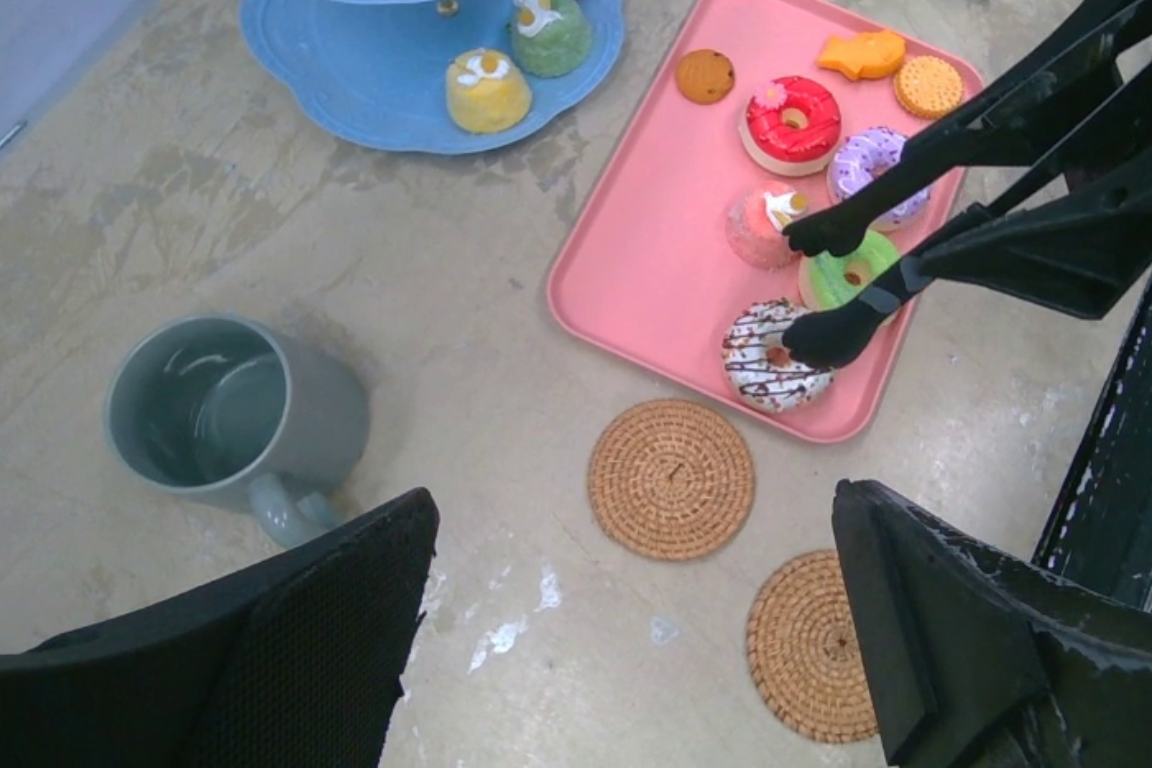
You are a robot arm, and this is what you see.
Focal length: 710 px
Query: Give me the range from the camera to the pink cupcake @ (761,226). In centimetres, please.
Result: 44.5 cm
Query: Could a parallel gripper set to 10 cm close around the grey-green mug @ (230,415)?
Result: yes
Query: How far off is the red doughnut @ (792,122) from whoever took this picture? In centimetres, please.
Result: 47.3 cm
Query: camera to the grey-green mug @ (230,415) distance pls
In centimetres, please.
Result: 41.1 cm
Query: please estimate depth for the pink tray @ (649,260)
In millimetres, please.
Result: 464 mm
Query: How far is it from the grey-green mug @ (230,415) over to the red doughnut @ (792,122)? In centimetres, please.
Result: 39.5 cm
